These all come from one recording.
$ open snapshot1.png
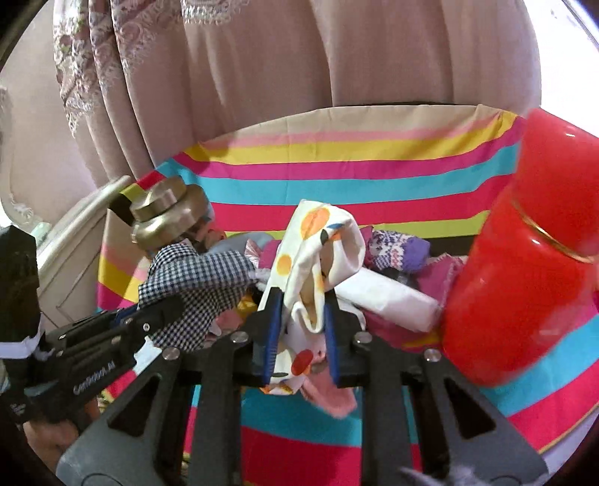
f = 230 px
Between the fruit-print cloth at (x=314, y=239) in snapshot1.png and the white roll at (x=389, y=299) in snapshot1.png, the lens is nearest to the fruit-print cloth.
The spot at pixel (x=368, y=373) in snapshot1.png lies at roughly 0.063 meters from the camera.
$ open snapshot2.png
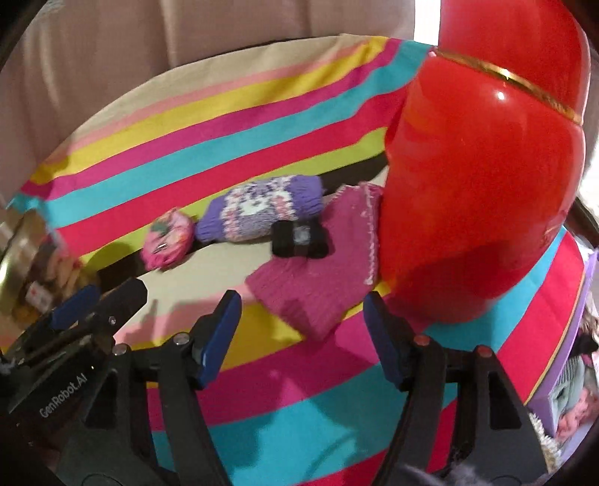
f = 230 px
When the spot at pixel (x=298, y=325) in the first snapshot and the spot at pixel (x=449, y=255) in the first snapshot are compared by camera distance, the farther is the spot at pixel (x=449, y=255) in the first snapshot.
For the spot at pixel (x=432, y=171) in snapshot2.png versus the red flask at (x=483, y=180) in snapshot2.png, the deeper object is the spot at pixel (x=432, y=171) in snapshot2.png.
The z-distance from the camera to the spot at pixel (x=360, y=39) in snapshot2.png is 0.358 meters.
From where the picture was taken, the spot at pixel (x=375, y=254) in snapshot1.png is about 0.274 meters away.
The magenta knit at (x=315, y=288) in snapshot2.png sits 0.171 meters from the camera.
